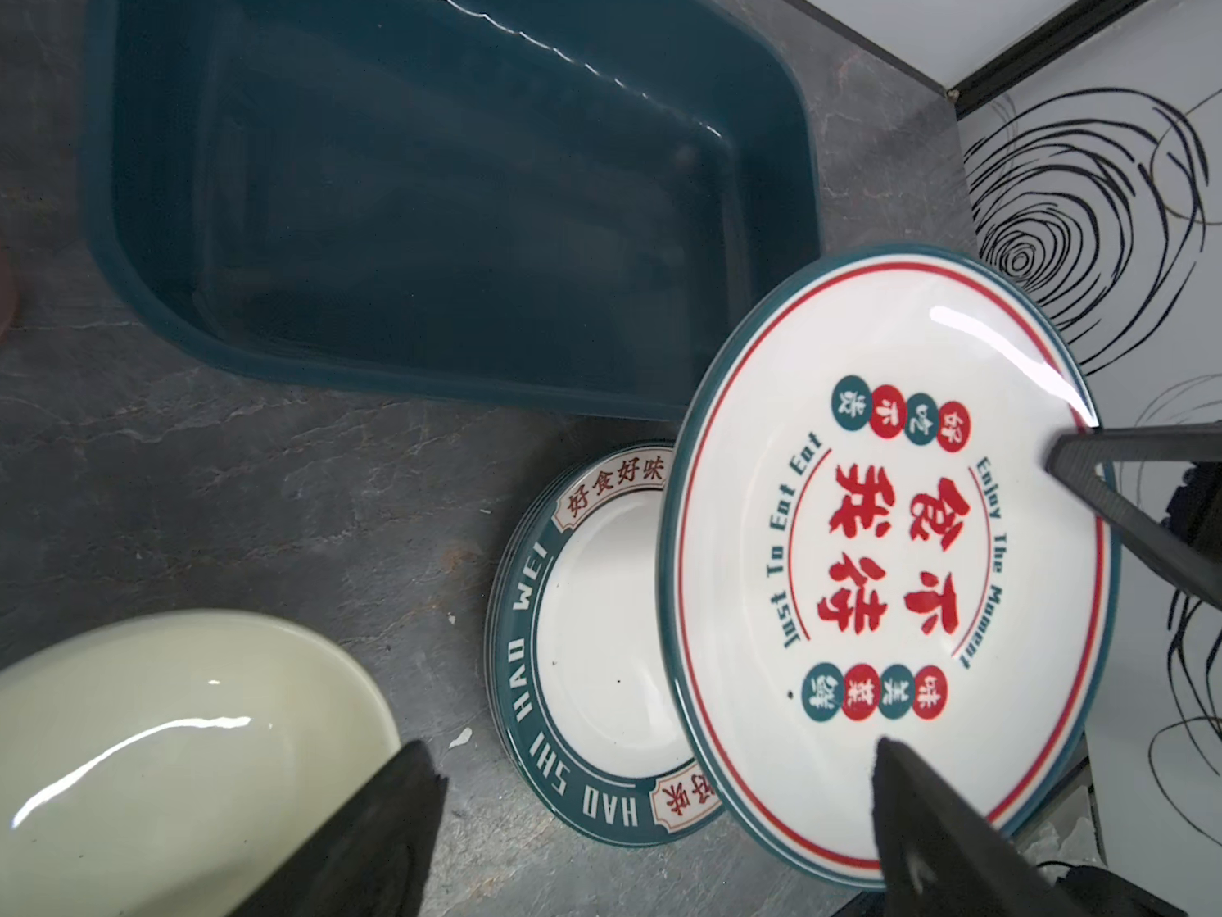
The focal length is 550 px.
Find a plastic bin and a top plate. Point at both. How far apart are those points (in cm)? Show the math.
Plastic bin: pixel (458, 174), depth ≈ 30.3 cm
Top plate: pixel (889, 577), depth ≈ 20.0 cm
Difference across the image ≈ 26.9 cm
Depth difference = 30.3 − 20.0 = 10.3 cm
Distance = √(difference across the image² + depth difference²) = √(26.9² + 10.3²) = 28.8 cm
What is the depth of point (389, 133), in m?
0.284
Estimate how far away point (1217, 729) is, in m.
0.549
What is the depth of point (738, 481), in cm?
16.9
